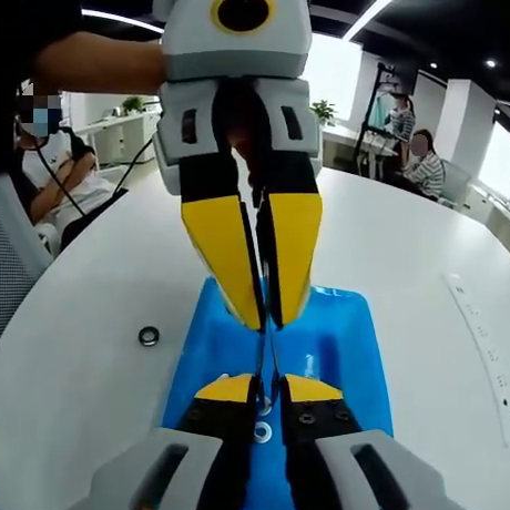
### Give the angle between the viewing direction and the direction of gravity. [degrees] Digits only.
52

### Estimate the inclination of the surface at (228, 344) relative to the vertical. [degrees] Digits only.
86

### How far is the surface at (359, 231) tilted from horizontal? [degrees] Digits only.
0

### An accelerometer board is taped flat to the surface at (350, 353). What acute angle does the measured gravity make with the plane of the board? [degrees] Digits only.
8

